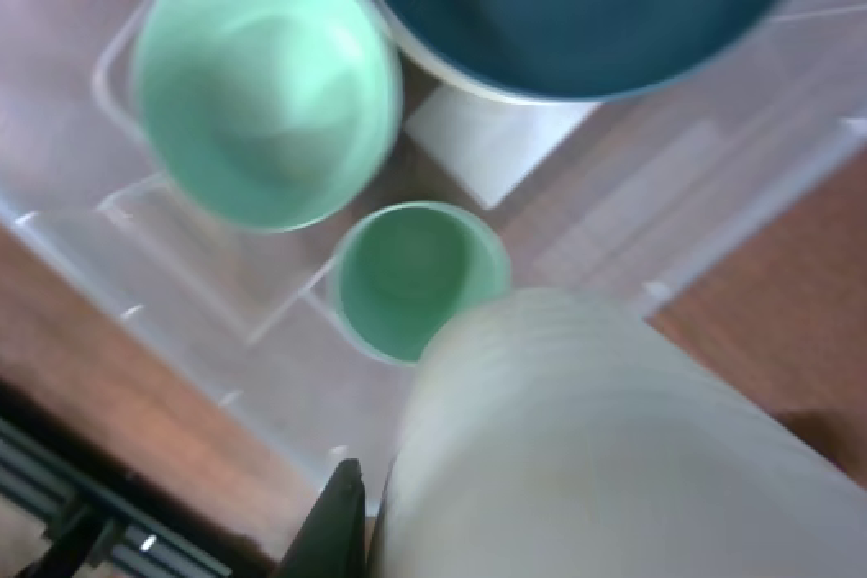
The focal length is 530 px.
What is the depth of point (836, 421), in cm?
35.1
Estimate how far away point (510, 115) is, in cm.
30.0
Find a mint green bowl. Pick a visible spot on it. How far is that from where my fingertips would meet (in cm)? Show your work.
Where the fingertips would meet: at (369, 488), depth ~ 9.5 cm
Mint green bowl: at (267, 74), depth ~ 27.9 cm
Ahead = object depth - fingertip depth = 27.9 - 9.5 = 18.4 cm
Right of the fingertips ~ -5.4 cm
Down from the fingertips ~ -15.0 cm
Straight-line distance = sqrt(ahead**2 + right**2 + down**2) = sqrt(18.4**2 + (-5.4)**2 + (-15.0)**2) = 24.3 cm
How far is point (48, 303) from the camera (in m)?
0.350
